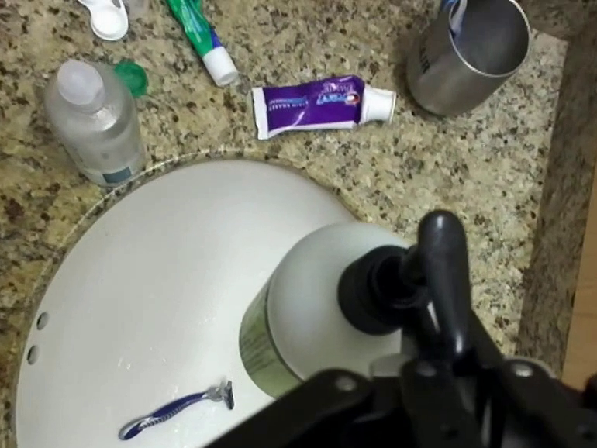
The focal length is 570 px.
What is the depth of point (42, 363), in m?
0.480
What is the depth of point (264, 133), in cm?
53.0
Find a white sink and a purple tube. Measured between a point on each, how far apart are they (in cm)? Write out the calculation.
White sink: at (155, 263), depth ≈ 52.0 cm
Purple tube: at (319, 105), depth ≈ 52.7 cm
Difference in the image plane ≈ 20.9 cm
Depth difference = 52.7 − 52.0 = 0.7 cm
Straight-line distance = √(difference in the image plane² + depth difference²) = √(20.9² + 0.7²) = 20.9 cm
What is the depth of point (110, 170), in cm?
45.1
